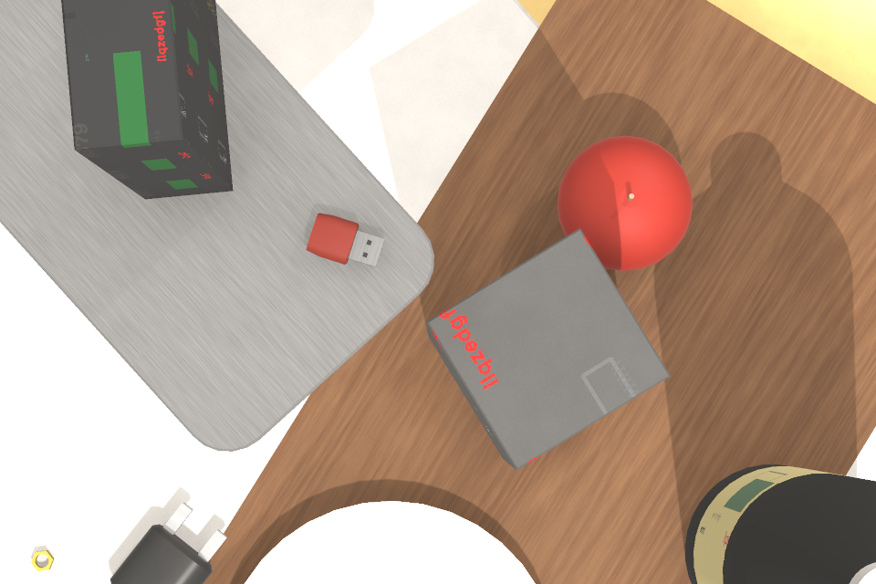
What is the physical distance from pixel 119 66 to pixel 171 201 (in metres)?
0.19

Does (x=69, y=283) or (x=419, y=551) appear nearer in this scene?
(x=69, y=283)

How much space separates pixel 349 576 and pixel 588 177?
0.23m

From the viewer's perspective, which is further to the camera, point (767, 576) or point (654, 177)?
point (654, 177)

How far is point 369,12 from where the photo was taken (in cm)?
117.8

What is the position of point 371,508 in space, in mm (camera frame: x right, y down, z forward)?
(-33, 108, 1146)

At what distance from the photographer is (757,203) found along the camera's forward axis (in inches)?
46.15

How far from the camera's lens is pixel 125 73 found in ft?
2.51

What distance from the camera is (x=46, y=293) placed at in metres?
1.17

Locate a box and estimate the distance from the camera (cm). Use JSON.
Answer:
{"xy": [546, 350], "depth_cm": 95.8}

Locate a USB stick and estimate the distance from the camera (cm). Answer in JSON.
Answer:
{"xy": [343, 241], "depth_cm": 94.1}

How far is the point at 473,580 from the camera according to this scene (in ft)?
3.78

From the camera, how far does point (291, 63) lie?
1177 millimetres

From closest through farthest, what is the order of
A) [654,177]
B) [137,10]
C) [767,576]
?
[137,10]
[767,576]
[654,177]

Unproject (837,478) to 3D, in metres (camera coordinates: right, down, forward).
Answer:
(0.163, 0.076, 0.945)

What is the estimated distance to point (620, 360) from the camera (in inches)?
37.72

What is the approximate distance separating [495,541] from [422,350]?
103 mm

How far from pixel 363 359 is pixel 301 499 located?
77 mm

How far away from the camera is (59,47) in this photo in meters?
0.95
